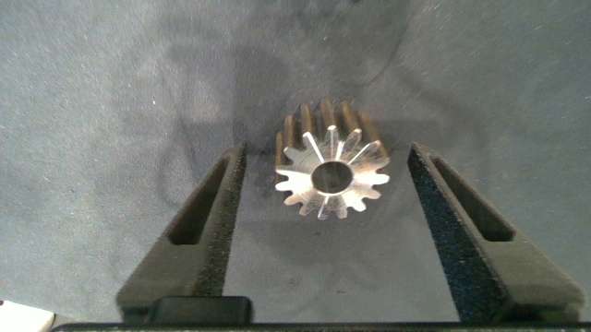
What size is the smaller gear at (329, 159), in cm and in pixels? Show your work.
Actual size ≈ 4.0 cm
Edge pixels: (276, 159), (389, 159)
Apparent size = 389 − 276 = 113 px
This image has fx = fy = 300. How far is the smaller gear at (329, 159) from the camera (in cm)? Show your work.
Depth = focal length × actual size ÷ apparent size = 300 × 4.0 ÷ 113 = 10.6 cm
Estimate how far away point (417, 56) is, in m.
0.108
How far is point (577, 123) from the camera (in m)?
0.126
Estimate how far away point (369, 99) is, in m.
0.117
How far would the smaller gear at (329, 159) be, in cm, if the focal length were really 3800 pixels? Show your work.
Depth = focal length × actual size ÷ apparent size = 3800 × 4.0 ÷ 113 = 134.5 cm
